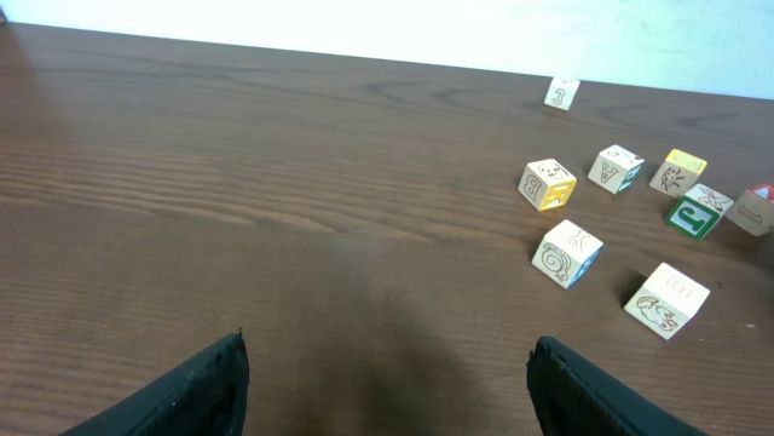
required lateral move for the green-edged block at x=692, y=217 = right
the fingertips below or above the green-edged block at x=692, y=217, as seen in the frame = below
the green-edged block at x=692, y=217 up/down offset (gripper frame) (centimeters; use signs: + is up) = -6.7
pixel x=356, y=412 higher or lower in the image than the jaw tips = lower
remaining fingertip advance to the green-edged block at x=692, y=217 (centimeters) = 21.6
